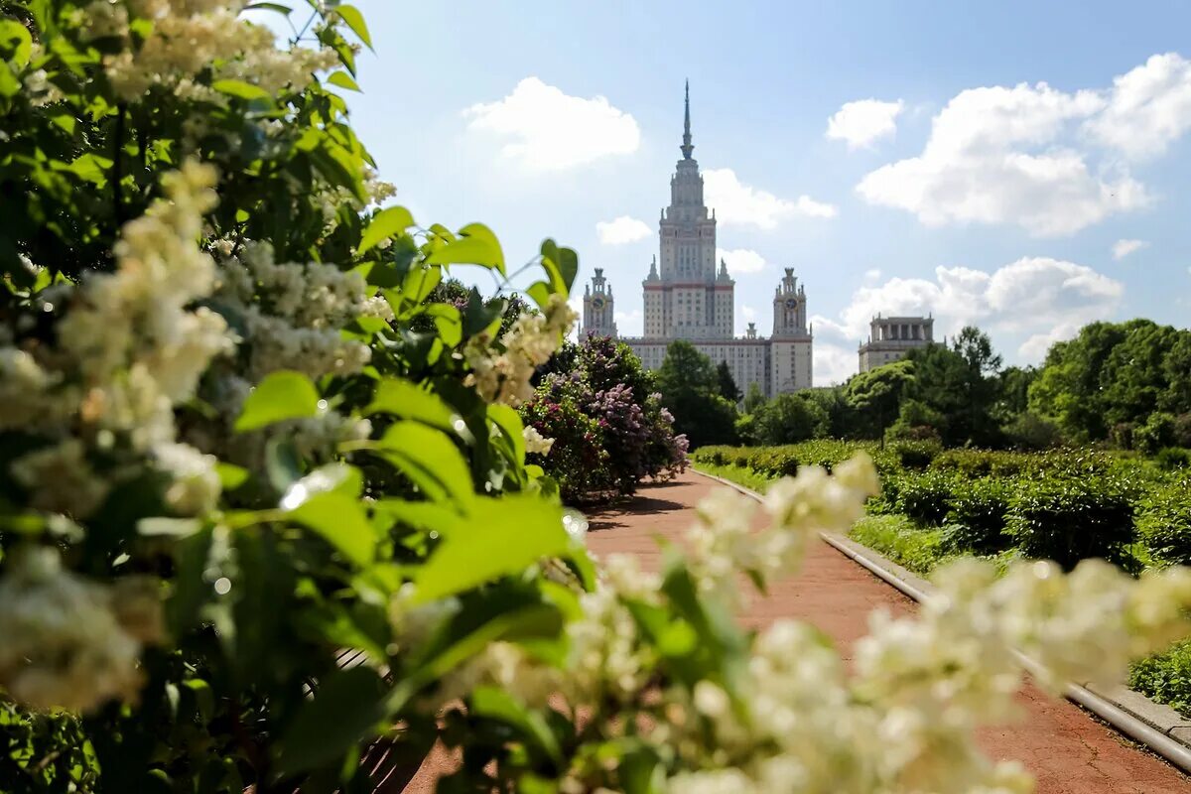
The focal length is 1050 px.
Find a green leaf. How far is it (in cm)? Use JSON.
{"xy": [493, 545], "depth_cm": 51.9}
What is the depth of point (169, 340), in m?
0.521
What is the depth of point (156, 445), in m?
0.521
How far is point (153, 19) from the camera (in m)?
0.531
